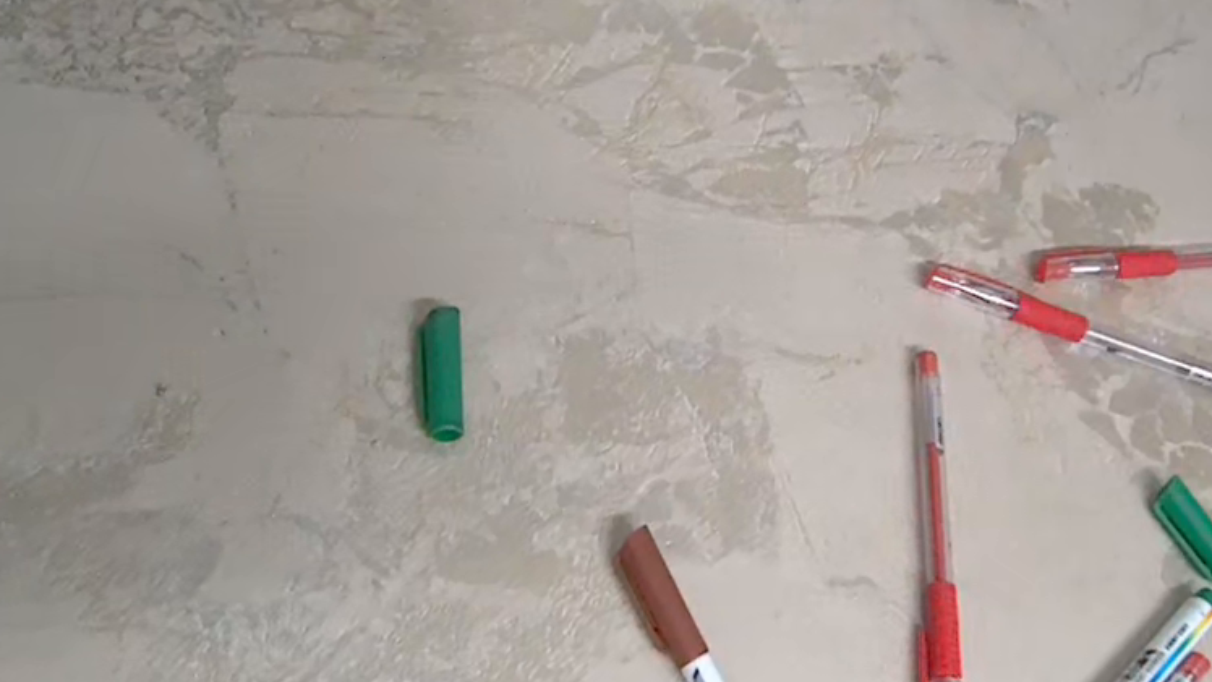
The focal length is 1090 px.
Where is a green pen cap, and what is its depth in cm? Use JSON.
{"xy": [449, 319], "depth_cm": 35.5}
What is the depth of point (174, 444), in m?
0.328
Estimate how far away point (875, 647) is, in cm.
35.4
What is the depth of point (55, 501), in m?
0.313
